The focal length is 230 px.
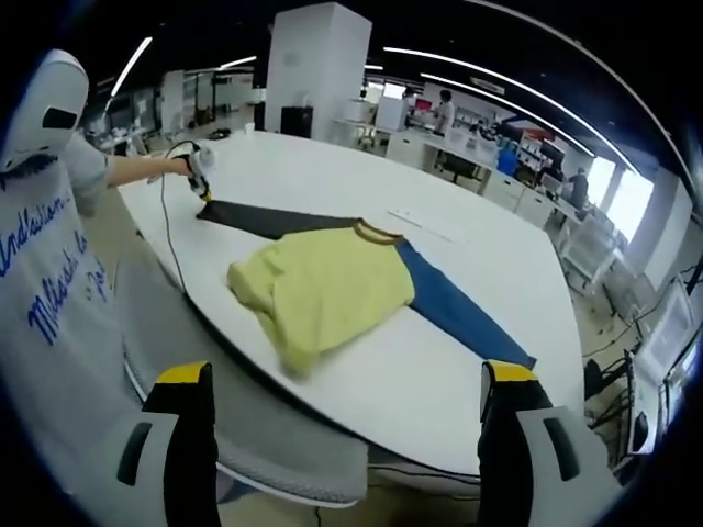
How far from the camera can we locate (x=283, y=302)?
0.370 metres

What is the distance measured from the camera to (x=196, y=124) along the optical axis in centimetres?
431.9

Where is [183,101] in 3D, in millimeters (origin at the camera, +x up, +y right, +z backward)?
(4182, -4177, -3690)

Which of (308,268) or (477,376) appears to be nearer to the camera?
(477,376)

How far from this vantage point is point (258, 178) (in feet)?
2.650

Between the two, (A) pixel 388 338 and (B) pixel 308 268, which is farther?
(B) pixel 308 268

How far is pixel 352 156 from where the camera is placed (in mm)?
1150

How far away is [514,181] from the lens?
1.793 meters

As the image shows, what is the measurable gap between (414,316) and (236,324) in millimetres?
320

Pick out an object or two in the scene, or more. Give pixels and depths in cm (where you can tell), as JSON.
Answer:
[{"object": "pale printed shirt", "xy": [55, 306]}, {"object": "dark sleeve", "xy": [258, 221], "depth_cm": 58.6}, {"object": "blue sleeve", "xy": [456, 316], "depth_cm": 42.5}, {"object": "large white table", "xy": [448, 379], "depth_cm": 32.4}]

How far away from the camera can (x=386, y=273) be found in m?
0.487

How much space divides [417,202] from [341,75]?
9.223 ft

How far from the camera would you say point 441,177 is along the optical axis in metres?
3.163

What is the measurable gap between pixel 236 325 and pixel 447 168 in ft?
11.100

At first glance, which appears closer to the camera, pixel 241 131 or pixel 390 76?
pixel 241 131

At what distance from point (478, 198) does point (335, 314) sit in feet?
3.320

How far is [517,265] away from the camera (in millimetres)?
607

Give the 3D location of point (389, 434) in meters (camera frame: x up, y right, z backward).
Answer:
(-0.232, 0.057, -0.253)
